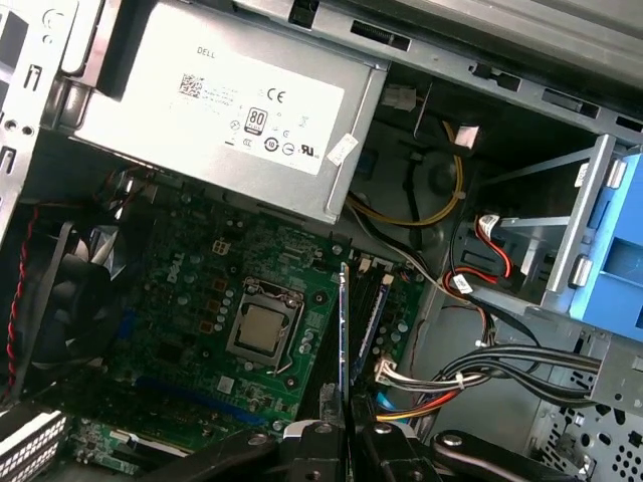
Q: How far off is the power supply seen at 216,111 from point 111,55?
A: They're about 53 millimetres apart.
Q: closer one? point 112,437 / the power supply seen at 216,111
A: The power supply seen at 216,111 is nearer.
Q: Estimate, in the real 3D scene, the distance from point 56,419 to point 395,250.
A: Roughly 300 millimetres in a straight line.
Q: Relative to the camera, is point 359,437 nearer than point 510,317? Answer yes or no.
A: Yes
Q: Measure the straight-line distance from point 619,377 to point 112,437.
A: About 365 millimetres apart.
